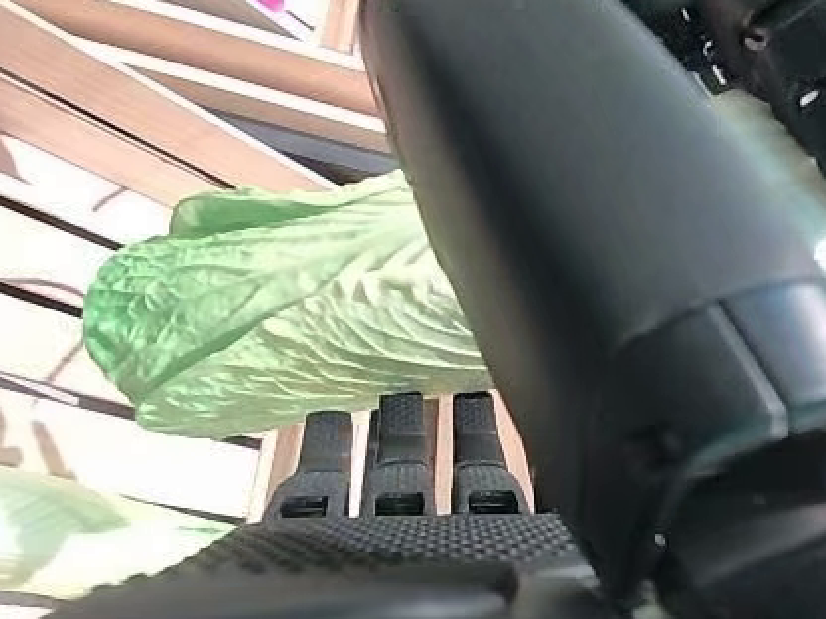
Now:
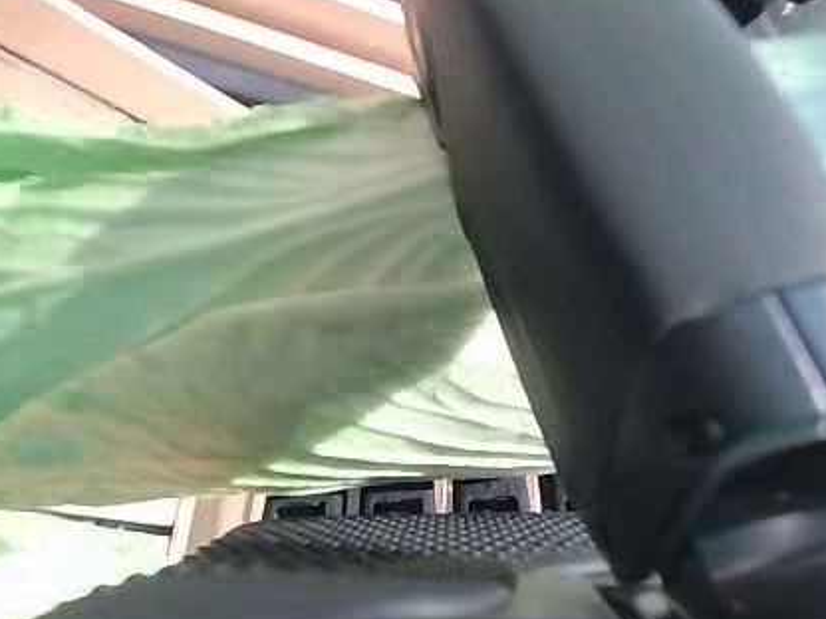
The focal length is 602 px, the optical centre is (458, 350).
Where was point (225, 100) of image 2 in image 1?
[290, 162]
